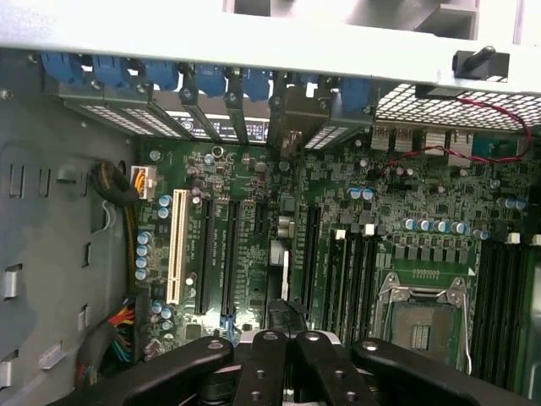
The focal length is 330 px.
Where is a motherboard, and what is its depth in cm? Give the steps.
Position in the image: (384, 249)
Opposite edges: (139, 233), (533, 263)
Apparent span = sqrt((533 - 139)^2 + (263 - 233)^2) = 395 px
True span ≈ 31.7 cm
Depth = focal length * true span / apparent span = 330 * 31.7 / 395 = 26.5 cm
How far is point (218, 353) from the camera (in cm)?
9.5
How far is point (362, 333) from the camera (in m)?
0.266
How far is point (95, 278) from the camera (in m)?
0.215
